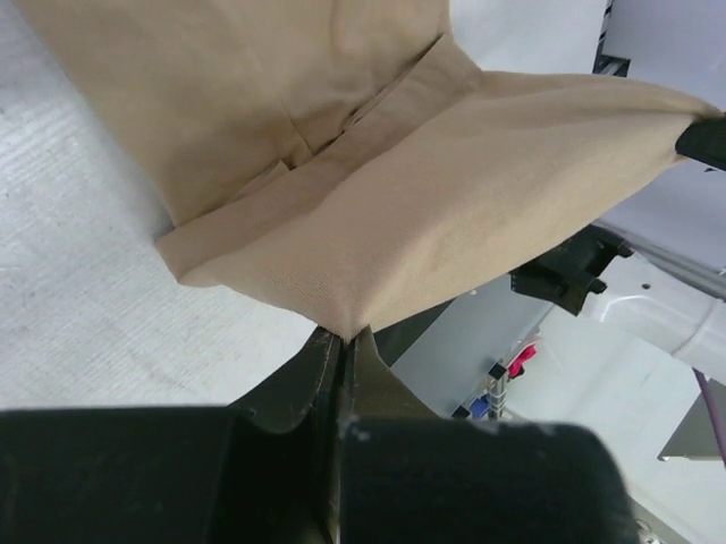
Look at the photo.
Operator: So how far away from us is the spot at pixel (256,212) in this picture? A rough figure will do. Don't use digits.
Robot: Twenty-five centimetres
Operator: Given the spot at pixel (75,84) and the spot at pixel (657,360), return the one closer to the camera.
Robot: The spot at pixel (75,84)
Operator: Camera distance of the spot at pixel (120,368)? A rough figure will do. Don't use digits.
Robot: Twenty-seven centimetres
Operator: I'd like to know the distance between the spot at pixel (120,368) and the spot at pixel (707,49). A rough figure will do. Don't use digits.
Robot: Sixty-six centimetres
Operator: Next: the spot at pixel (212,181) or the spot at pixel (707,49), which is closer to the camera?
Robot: The spot at pixel (212,181)
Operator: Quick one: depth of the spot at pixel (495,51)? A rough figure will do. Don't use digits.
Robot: Thirty-seven centimetres
